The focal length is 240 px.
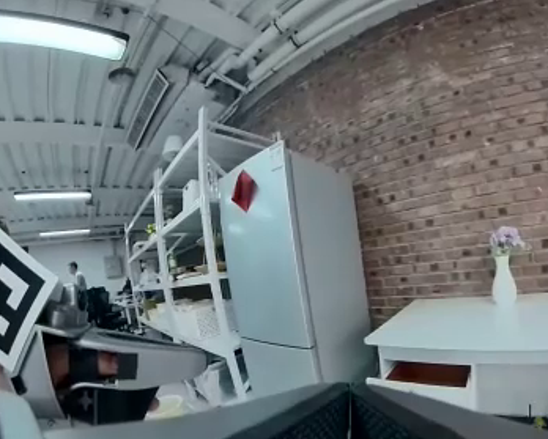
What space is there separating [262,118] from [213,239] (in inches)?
50.15

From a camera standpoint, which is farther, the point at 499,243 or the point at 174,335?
the point at 174,335

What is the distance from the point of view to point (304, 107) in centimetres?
181.8

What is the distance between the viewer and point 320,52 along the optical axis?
5.719 ft

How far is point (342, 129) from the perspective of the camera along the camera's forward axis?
152.9 centimetres

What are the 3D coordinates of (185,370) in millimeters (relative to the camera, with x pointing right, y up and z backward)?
(-77, -113, -170)

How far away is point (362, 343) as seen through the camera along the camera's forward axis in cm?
111.0

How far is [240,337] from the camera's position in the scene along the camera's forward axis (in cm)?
122.3

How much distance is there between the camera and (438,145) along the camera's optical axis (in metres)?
1.039

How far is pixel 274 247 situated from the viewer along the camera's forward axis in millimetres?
1005

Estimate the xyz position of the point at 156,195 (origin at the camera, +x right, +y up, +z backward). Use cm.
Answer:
(-106.5, 23.3, -224.9)

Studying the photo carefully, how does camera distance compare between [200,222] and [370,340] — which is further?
[200,222]

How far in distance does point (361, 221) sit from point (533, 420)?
1.465 meters

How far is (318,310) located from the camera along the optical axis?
941 millimetres

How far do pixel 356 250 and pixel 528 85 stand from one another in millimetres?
1265

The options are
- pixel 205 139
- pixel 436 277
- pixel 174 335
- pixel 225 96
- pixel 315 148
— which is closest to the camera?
pixel 436 277

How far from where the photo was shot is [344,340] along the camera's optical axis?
1.008 m

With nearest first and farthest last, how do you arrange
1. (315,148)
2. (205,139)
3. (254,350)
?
(254,350) → (205,139) → (315,148)

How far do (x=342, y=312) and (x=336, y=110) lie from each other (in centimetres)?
131.0

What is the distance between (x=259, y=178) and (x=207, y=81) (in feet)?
5.016

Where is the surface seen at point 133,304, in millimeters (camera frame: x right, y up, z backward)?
(-2412, -1275, -3815)

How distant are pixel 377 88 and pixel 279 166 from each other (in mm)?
907

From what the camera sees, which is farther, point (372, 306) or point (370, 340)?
point (372, 306)
